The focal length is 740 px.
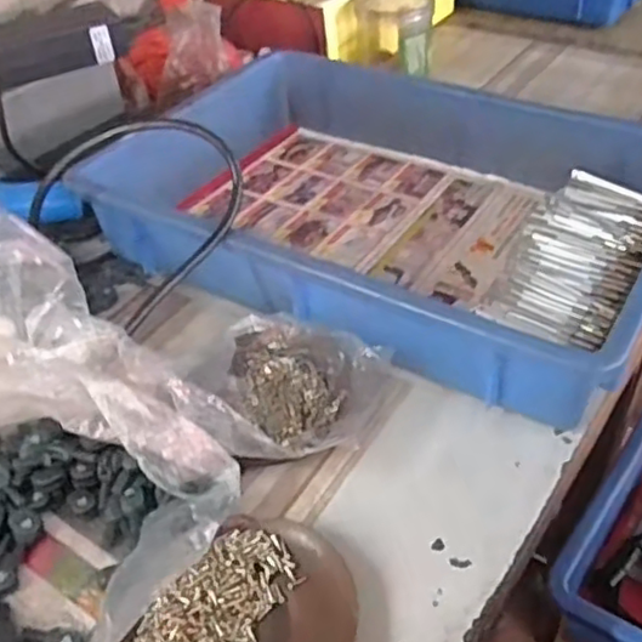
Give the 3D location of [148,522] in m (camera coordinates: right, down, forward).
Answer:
(-0.093, 0.110, 0.400)

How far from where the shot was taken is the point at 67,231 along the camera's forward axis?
0.662 metres

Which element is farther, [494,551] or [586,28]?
[586,28]

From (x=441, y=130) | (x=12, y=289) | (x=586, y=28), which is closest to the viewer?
(x=12, y=289)

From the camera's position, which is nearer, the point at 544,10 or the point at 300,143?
the point at 300,143

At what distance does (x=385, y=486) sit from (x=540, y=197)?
0.333m

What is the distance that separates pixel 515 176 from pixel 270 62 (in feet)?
0.871

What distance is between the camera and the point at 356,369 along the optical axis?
18.60 inches

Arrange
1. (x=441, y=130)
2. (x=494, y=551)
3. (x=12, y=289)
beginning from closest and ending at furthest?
(x=494, y=551) → (x=12, y=289) → (x=441, y=130)

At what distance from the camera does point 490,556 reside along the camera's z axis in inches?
15.47

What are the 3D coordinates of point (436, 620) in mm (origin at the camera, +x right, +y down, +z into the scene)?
(60, 156, 371)

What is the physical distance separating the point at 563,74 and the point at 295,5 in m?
0.328

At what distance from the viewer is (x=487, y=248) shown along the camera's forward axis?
1.984ft

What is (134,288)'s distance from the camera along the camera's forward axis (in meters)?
0.609

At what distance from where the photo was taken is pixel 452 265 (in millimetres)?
591

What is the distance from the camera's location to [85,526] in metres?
0.434

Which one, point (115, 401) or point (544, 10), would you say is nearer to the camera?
point (115, 401)

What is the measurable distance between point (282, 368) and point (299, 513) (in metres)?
0.115

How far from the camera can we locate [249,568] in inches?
15.33

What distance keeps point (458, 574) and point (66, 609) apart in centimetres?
21.0

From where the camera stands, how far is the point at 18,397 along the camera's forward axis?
38.9cm

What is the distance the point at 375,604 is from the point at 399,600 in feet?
0.043

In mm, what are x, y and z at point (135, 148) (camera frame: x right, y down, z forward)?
(-161, -150, 669)
